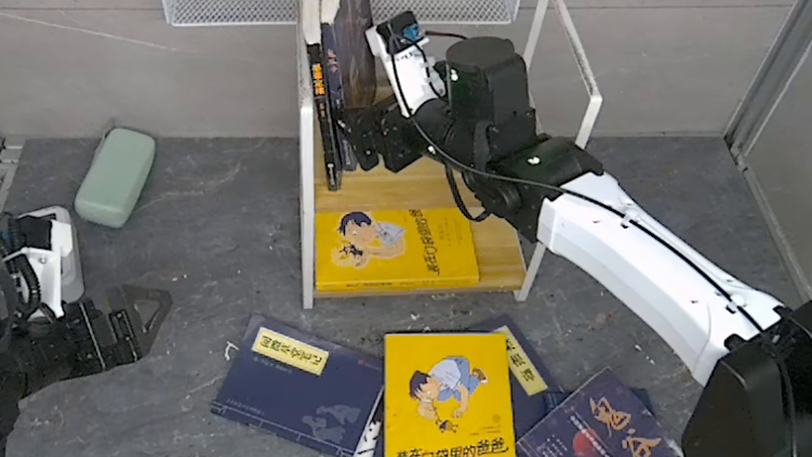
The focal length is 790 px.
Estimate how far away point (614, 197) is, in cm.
61.4
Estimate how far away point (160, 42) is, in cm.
114.0
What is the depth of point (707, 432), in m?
0.533
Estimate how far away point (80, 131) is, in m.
1.256
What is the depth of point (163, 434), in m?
0.927
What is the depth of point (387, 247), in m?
1.041
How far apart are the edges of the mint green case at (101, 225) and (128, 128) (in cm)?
17.8
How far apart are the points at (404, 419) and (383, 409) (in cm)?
2.8
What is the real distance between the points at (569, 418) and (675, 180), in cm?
48.8
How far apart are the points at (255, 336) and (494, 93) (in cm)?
47.5
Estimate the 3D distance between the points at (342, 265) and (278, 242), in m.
0.124
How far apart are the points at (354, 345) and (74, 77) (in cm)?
58.7
